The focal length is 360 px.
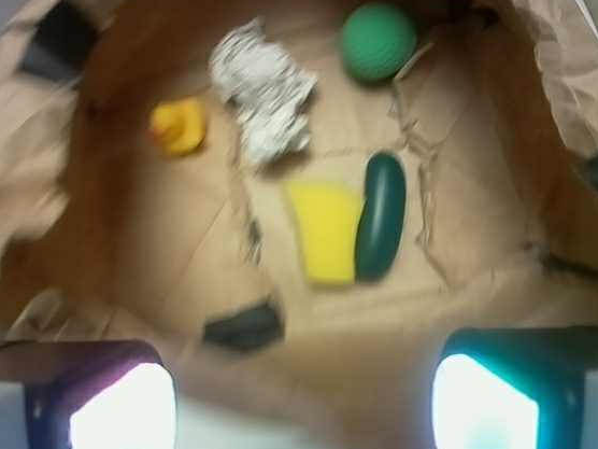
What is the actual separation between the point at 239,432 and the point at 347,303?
110 millimetres

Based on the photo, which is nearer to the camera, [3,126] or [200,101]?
[3,126]

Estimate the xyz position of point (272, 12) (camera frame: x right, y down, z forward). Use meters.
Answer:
(-0.016, -0.130, 0.216)

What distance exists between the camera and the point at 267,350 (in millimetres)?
208

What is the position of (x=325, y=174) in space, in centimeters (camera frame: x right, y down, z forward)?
(1.6, -3.1, 22.2)

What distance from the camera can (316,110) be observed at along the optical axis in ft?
0.742

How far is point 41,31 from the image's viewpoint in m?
0.137

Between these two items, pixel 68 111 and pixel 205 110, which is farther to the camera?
pixel 205 110

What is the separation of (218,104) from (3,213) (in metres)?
0.139

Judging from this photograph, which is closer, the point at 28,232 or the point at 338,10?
the point at 28,232

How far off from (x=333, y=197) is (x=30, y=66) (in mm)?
151

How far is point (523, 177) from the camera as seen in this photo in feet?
0.674

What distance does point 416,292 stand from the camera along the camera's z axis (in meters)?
0.209

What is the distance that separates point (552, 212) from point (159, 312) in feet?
0.769

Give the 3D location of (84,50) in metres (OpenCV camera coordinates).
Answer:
(-0.096, -0.078, 0.152)

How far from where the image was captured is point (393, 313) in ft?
0.682

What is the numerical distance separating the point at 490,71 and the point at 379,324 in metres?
0.163

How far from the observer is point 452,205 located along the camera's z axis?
0.214 metres

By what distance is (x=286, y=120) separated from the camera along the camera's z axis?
0.658 ft

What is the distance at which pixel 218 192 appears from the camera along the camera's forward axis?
0.224 m

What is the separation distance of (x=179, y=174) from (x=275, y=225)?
2.78 inches
